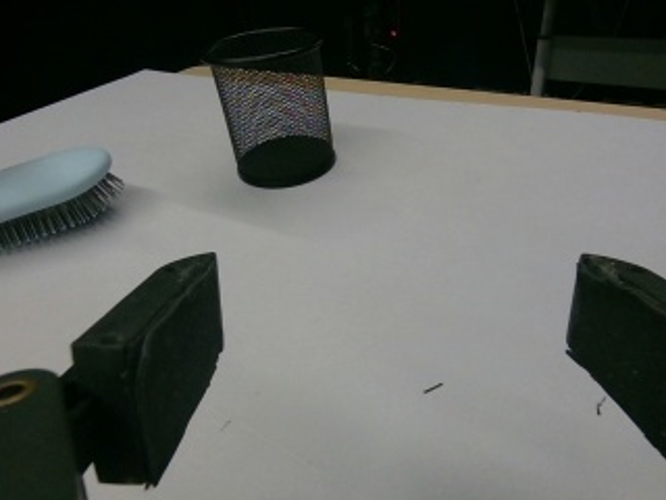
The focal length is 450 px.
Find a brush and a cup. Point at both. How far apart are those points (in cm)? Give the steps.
Brush: at (50, 192), depth ≈ 30.1 cm
Cup: at (265, 61), depth ≈ 29.5 cm
Offset across the image ≈ 16.8 cm
Depth offset = 30.1 - 29.5 = 0.6 cm
Total distance = √(offset across the image² + depth offset²) = √(16.8² + 0.6²) = 16.8 cm
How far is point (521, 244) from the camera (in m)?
0.27
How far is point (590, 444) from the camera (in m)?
0.17
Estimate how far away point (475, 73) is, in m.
1.80
